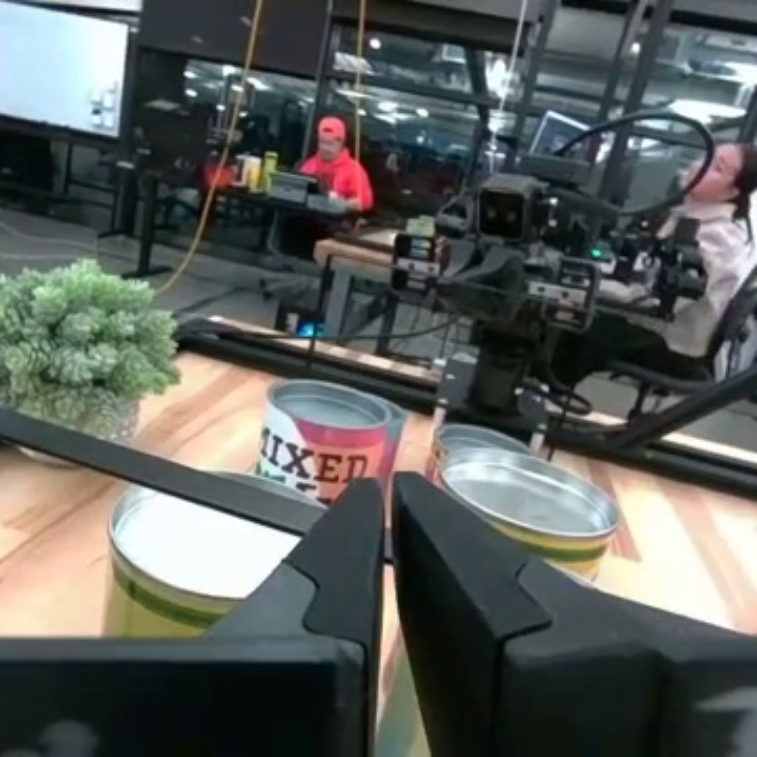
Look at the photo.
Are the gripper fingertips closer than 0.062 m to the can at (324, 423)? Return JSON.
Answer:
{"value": false}
